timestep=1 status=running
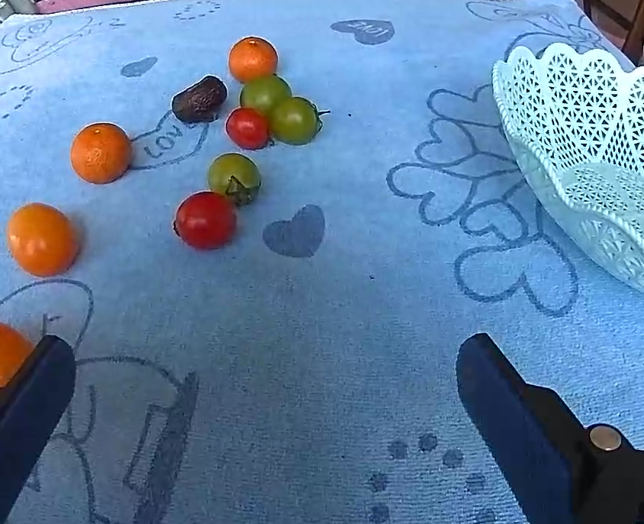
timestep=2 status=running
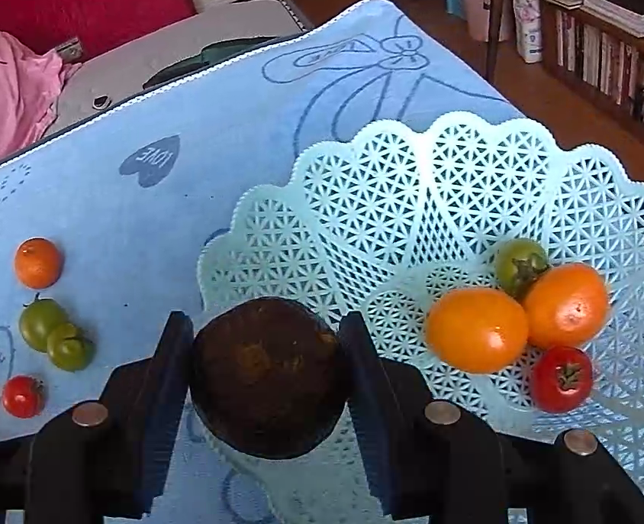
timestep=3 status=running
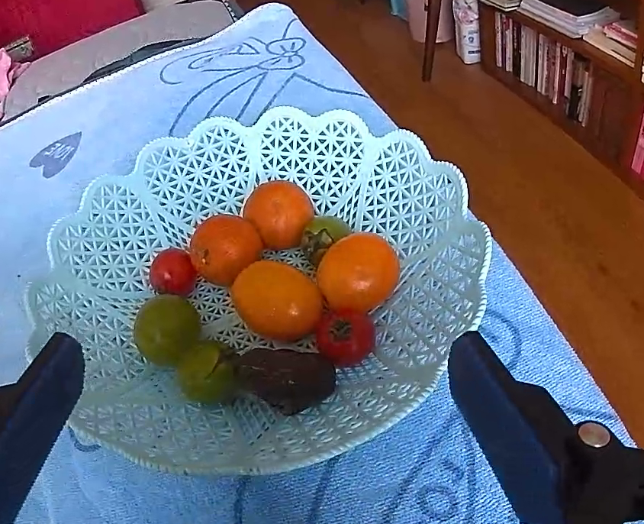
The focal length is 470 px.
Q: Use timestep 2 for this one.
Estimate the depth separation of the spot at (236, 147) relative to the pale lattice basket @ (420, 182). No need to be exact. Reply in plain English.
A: 11 centimetres.
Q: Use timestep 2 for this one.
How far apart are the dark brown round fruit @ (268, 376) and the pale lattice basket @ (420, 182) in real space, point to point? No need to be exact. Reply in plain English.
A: Estimated: 18 centimetres.
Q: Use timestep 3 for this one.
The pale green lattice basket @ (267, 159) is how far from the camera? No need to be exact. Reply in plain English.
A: About 29 centimetres from the camera.
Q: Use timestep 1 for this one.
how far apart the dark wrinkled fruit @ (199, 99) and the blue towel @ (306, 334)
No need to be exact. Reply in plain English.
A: Around 18 centimetres, point to point.
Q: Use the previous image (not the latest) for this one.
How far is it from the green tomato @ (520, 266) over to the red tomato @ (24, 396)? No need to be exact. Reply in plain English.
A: 28 centimetres or so.
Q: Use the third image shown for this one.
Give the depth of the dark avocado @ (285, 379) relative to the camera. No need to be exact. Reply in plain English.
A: Around 18 centimetres.
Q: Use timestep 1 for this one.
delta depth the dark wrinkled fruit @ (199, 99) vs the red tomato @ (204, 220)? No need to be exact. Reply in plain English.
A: About 7 centimetres.
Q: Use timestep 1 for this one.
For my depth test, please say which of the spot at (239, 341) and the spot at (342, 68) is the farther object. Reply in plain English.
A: Looks like the spot at (342, 68).
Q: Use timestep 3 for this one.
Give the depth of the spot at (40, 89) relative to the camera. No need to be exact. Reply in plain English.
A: Depth: 156 centimetres.
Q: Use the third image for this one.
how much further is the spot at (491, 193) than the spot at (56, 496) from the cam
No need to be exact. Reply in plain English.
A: Roughly 111 centimetres.
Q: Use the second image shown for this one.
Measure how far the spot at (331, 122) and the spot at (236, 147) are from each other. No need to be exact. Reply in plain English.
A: Straight line: 8 centimetres.
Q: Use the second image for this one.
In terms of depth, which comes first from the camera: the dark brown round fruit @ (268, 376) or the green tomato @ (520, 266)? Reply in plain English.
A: The dark brown round fruit is closest.
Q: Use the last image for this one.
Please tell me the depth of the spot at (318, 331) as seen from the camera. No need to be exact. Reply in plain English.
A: I'd say 21 centimetres.
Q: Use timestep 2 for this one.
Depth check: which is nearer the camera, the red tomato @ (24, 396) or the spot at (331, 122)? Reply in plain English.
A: The red tomato @ (24, 396).
